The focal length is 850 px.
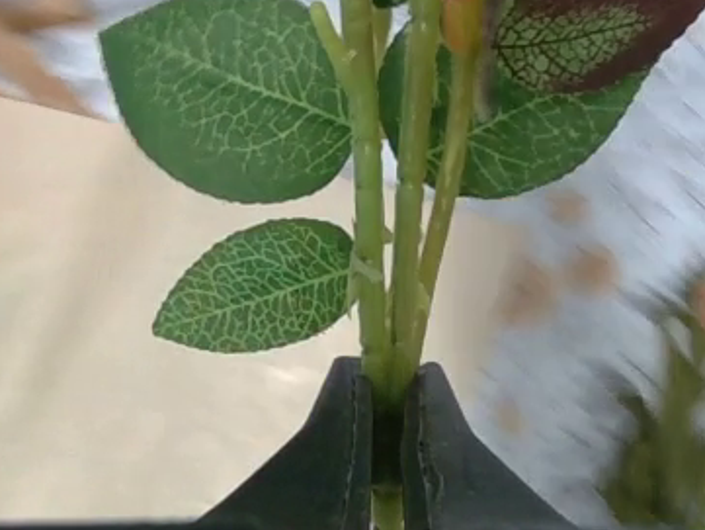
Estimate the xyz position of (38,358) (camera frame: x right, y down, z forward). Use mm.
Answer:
(-178, 53, 487)

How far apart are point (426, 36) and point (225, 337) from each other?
4.9 cm

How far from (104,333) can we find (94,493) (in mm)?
88

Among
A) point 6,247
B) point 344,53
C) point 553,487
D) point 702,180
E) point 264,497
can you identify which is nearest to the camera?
point 264,497

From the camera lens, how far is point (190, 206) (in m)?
0.499

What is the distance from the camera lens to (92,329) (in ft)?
1.591

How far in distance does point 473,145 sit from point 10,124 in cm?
50.3

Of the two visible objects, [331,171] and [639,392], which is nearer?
[331,171]

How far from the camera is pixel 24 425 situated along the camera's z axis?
18.66 inches

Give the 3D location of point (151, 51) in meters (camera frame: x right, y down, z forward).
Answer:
(-0.027, -0.029, 0.116)

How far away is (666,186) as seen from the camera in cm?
43.2

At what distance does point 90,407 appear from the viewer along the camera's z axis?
1.534 ft

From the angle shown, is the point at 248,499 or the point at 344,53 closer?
the point at 248,499

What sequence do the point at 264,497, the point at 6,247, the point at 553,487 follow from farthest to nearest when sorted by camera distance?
the point at 6,247, the point at 553,487, the point at 264,497

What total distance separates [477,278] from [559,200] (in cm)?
6.1

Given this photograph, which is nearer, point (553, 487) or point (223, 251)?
point (223, 251)

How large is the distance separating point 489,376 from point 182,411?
0.164 meters

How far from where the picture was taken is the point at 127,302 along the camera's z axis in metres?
0.485

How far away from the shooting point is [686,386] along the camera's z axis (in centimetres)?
39.6

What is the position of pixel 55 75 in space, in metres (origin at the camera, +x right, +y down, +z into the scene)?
(-0.193, -0.123, 0.561)

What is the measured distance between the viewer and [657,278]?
1.373ft

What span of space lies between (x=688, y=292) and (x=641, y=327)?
0.029 meters

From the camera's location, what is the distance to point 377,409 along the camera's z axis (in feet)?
0.385
